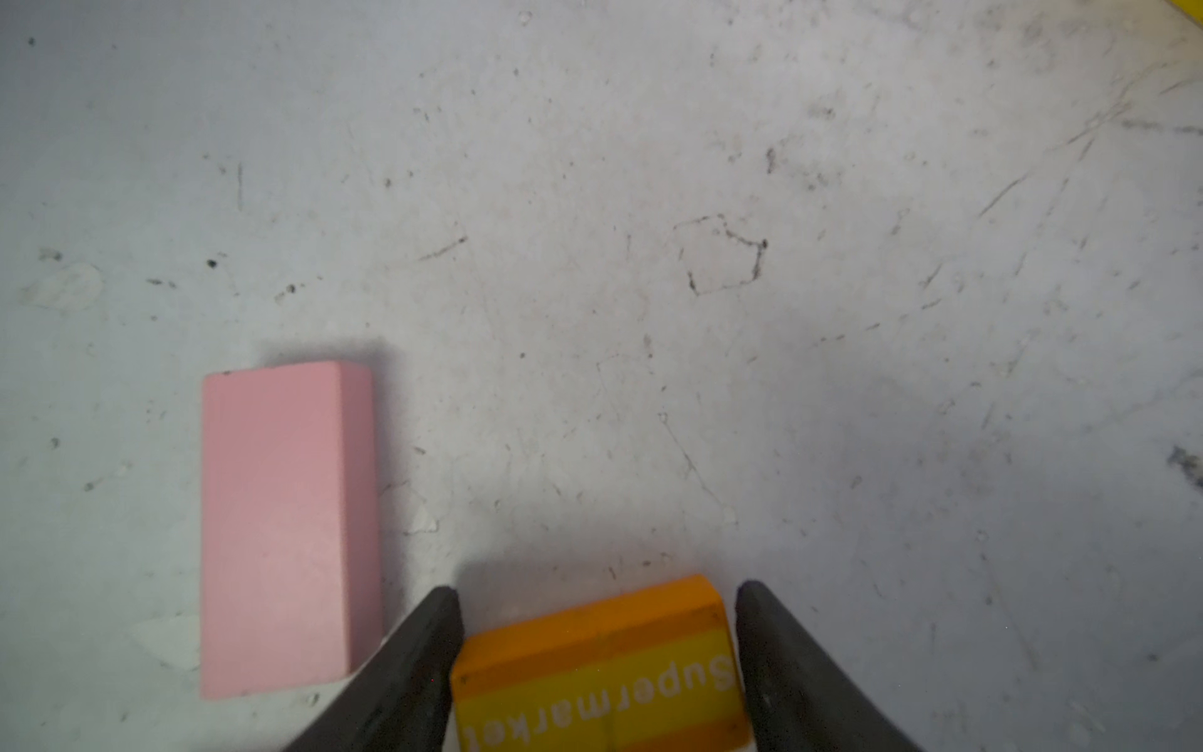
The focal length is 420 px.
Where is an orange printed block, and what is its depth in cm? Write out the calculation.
Pixel: (611, 675)
Endpoints: (456, 716), (733, 659)
Apparent size = √((733 - 456)² + (716 - 659)²) = 283 px
Actual size ≈ 5.4 cm
Distance from the camera = focal length · actual size / apparent size = 420 · 5.4 / 283 = 8.0 cm
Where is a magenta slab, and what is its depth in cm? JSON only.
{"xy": [290, 518], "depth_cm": 8.5}
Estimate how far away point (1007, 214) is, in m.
0.119
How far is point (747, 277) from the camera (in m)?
0.113
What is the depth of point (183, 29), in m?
0.114
